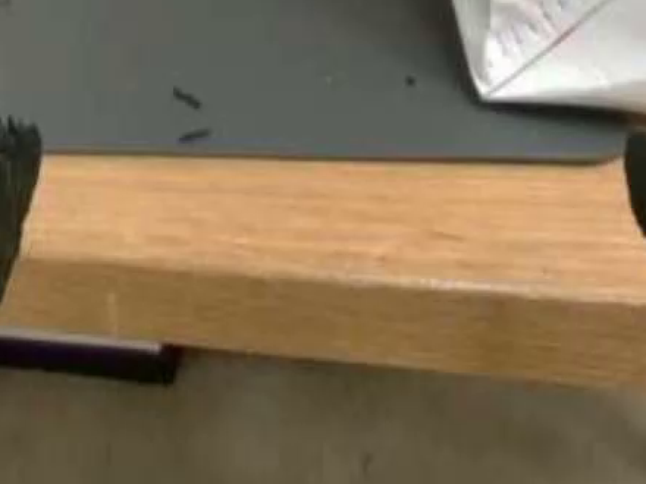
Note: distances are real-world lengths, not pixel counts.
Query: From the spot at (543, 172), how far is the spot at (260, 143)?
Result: 9.6 centimetres.
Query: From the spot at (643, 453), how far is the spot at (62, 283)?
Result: 108.7 centimetres.
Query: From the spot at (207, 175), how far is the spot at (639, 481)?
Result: 103.5 centimetres.
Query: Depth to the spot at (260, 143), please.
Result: 25.1 centimetres.
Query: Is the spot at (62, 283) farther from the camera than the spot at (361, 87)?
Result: No.
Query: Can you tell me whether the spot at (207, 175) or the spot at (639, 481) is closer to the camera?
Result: The spot at (207, 175).
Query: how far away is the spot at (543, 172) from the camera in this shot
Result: 23.5 centimetres.
